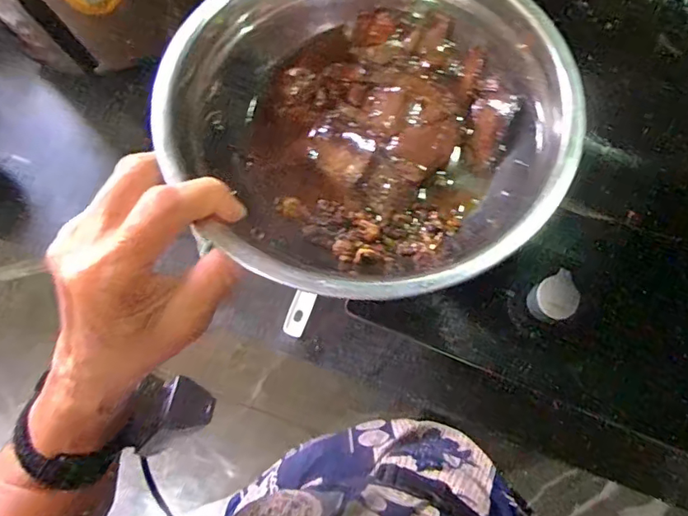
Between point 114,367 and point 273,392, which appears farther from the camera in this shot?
point 273,392

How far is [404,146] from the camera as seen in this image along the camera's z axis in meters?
0.29

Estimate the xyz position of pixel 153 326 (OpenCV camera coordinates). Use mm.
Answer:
(-82, 29, 241)

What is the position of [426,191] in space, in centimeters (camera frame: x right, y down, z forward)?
(4.8, -3.8, 29.5)

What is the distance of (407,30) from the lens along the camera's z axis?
1.026 ft

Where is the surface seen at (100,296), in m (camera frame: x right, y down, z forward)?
(-0.096, 0.015, 0.222)

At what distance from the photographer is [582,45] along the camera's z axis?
0.49 meters

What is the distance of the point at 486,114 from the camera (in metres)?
0.29

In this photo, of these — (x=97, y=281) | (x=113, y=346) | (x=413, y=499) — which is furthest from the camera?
(x=413, y=499)

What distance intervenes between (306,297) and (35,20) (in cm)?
39.5

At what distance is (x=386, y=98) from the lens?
11.54 inches

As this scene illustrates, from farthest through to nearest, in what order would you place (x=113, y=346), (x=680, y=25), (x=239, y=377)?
1. (x=239, y=377)
2. (x=680, y=25)
3. (x=113, y=346)

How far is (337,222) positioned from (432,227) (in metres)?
0.05

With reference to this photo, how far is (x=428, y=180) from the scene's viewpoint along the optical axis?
0.963 ft

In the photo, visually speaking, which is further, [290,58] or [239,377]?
[239,377]

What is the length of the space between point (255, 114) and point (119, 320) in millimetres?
140

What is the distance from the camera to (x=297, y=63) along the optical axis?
312 mm

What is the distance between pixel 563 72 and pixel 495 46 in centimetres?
6.2

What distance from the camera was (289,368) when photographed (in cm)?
130.1

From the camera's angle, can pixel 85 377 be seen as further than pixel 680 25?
No

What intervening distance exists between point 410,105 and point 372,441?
0.31 metres

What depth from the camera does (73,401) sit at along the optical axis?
28.3 cm

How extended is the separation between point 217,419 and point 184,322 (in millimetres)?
1108
